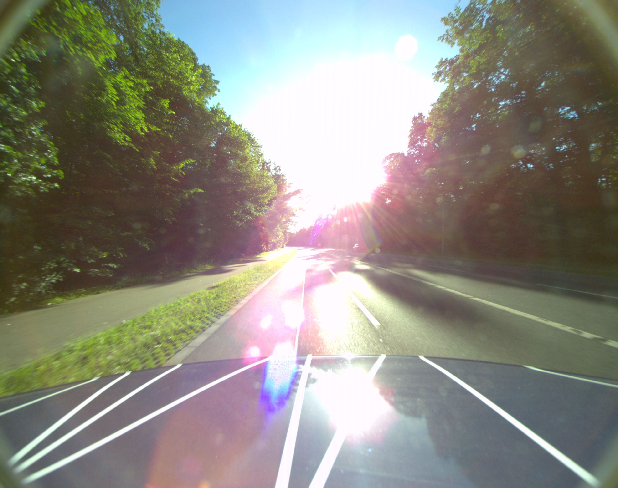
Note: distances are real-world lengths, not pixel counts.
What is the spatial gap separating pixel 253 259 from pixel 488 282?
21468mm

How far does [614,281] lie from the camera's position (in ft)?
25.0

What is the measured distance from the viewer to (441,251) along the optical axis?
26410 mm

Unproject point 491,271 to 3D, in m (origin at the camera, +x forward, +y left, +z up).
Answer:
(10.76, -9.02, -1.22)

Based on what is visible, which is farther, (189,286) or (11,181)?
(189,286)

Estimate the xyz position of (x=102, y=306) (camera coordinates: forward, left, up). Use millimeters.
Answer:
(6179, 5904, -1711)

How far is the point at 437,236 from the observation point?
27.1 meters

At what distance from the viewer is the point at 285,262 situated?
2055 cm

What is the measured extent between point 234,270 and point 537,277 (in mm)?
15610

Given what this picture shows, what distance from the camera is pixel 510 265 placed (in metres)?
12.7

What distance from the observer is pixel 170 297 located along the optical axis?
7.19m

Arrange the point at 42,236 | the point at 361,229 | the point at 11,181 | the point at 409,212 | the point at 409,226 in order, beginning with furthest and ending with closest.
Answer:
the point at 361,229 → the point at 409,226 → the point at 409,212 → the point at 42,236 → the point at 11,181

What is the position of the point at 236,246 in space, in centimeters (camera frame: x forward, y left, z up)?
(2507, 856, 1)

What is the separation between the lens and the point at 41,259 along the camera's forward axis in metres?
5.66

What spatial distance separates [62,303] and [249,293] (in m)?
5.32

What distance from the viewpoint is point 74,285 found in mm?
7941

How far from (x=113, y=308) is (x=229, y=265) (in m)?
12.3

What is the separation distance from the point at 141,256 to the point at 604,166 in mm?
29477

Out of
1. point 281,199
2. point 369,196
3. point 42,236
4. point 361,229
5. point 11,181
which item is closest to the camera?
point 11,181

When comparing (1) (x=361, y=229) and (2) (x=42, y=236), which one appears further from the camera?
(1) (x=361, y=229)

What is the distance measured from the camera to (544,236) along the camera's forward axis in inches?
559

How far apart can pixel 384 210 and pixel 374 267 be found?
74.0 ft
